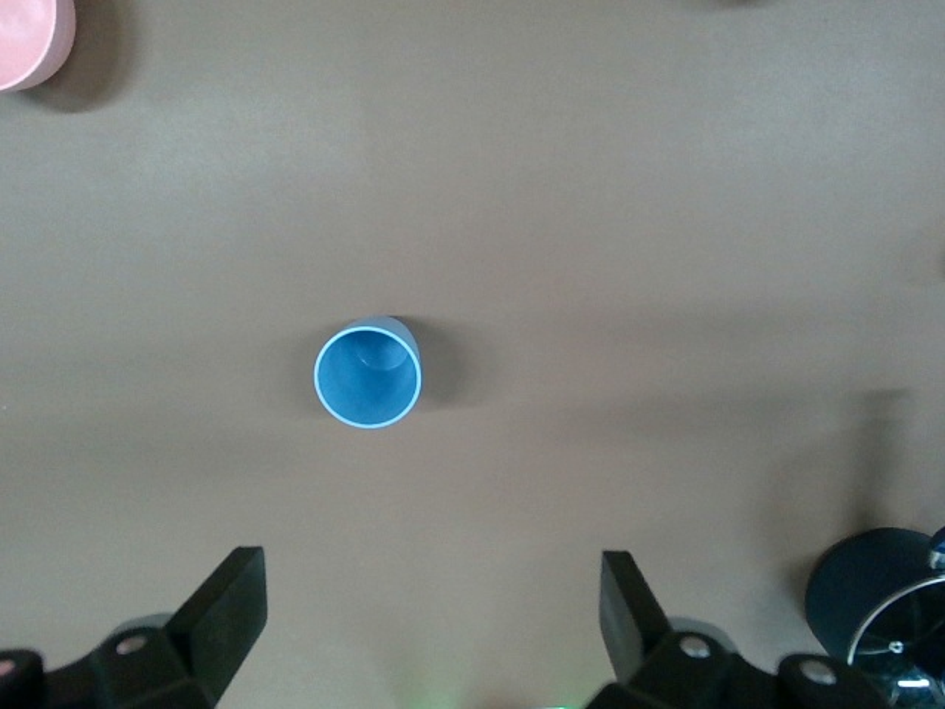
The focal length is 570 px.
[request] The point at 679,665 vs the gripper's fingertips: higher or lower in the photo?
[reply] lower
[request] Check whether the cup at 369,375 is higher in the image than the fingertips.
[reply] yes
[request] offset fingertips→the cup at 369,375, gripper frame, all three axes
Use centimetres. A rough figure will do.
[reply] 8 left; 0 up; 36 forward
